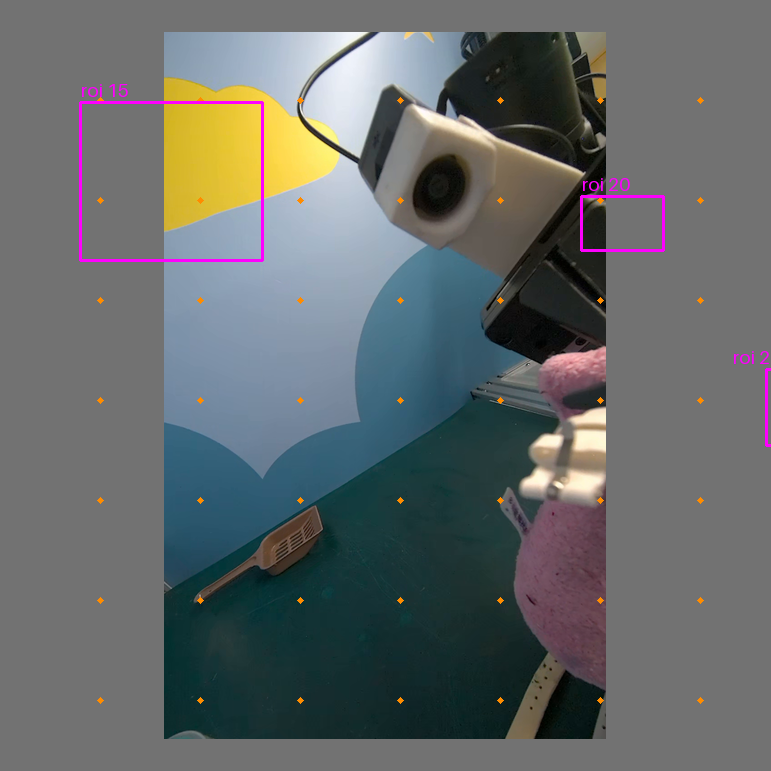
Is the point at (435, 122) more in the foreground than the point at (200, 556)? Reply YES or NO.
YES
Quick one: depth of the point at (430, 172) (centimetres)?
about 11.5 cm
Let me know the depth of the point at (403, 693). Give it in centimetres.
about 22.2 cm
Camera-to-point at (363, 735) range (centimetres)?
about 20.9 cm
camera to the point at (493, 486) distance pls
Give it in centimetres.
about 39.4 cm
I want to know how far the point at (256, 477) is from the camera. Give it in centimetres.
about 58.6 cm
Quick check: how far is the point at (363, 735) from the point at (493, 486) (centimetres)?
about 27.6 cm
